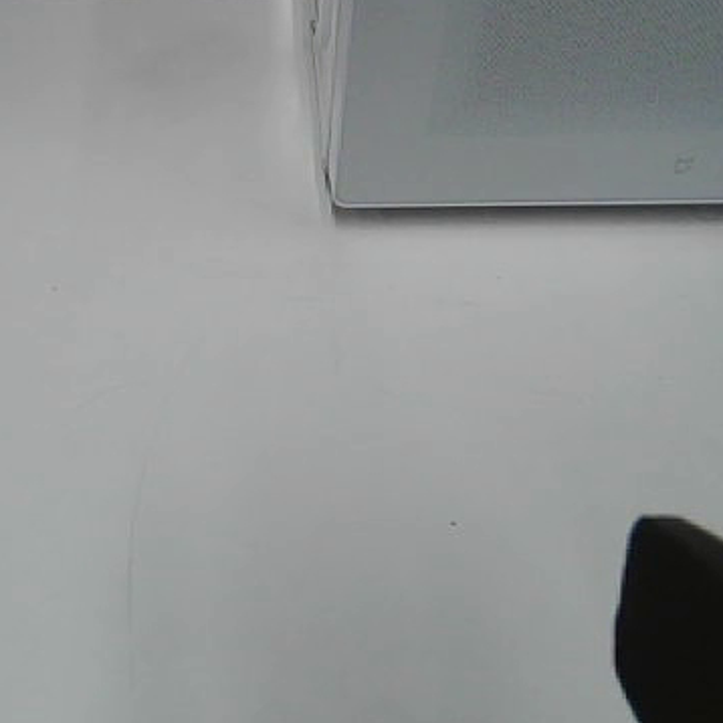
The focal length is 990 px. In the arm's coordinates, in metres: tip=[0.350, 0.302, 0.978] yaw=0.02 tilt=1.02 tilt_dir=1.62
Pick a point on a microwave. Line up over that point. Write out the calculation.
Microwave: pixel (483, 77)
Spot straight below the gripper: below the picture
Offset right in the picture ≈ 0.113 m
Offset up in the picture ≈ 0.358 m
Picture right, in the arm's axes = (cos(yaw), sin(yaw)) = (cos(0.02), sin(0.02)) = (1.000, 0.020)
Picture up, in the arm's axes = (-sin(yaw), cos(yaw)) = (-0.020, 1.000)
Move = offset right × picture right + offset up × picture up = 0.113 × (1.000, 0.020) + 0.358 × (-0.020, 1.000) = (0.106, 0.360) m
New position = tip + move = (0.350, 0.302) + (0.106, 0.360) = (0.456, 0.662) m
Distance to move = √(0.106² + 0.360²) = 0.375 m
Already lined up (within 0.02 m)? 0.375 ≥ 0.02, so no
